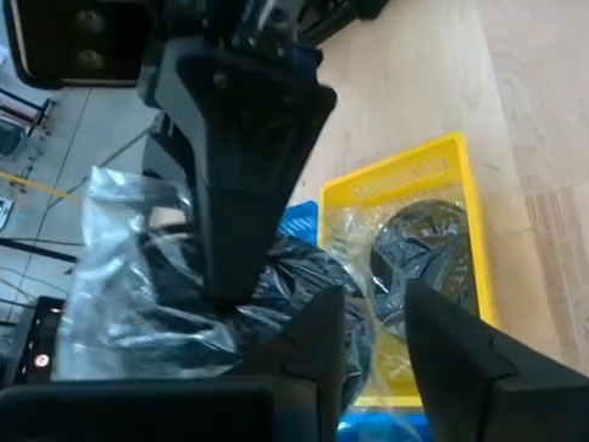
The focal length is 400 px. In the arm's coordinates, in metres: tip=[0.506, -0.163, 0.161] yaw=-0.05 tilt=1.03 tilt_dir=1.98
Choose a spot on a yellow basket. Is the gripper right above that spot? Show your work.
Yellow basket: pixel (427, 172)
Going straight down, the gripper lands at: (524, 373)
Offset right in the image: about -0.022 m
Offset up in the image: about 0.122 m
Image right, in the arm's axes = (cos(yaw), sin(yaw)) = (cos(-0.05), sin(-0.05)) = (0.999, -0.050)
Image up, in the arm's axes = (-sin(yaw), cos(yaw)) = (0.050, 0.999)
Move = offset right * image right + offset up * image up = -0.022 * (0.999, -0.050) + 0.122 * (0.050, 0.999) = (-0.016, 0.123) m
Goal = tip + move = (0.506, -0.163) + (-0.016, 0.123) = (0.490, -0.040) m
Length of the move = sqrt((-0.016)^2 + 0.123^2) = 0.124 m
Lined up (within 0.02 m)? 0.124 >= 0.02, so no
